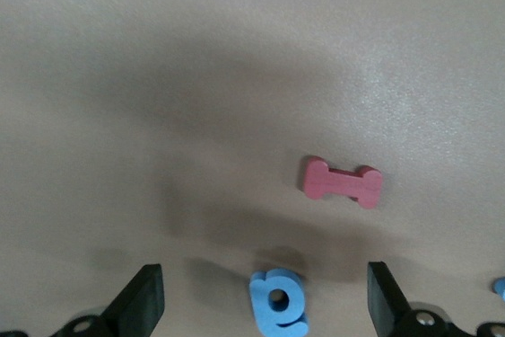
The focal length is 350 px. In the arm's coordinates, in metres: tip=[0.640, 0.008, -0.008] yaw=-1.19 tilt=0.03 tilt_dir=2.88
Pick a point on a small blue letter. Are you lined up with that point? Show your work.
Small blue letter: at (282, 319)
Spot straight below the gripper: (266, 268)
Offset right in the picture ≈ 0.007 m
Offset up in the picture ≈ -0.020 m
Picture right, in the arm's axes = (cos(yaw), sin(yaw)) = (cos(-1.19), sin(-1.19)) = (0.372, -0.928)
Picture up, in the arm's axes = (-sin(yaw), cos(yaw)) = (0.928, 0.372)
Move = offset right * picture right + offset up * picture up = 0.007 * (0.372, -0.928) + (-0.020) * (0.928, 0.372) = (-0.016, -0.014) m
Goal = tip + move = (0.640, 0.008) + (-0.016, -0.014) = (0.624, -0.006) m
Length of the move = sqrt((-0.016)^2 + (-0.014)^2) = 0.021 m
Lined up (within 0.02 m)? 0.021 >= 0.02, so no
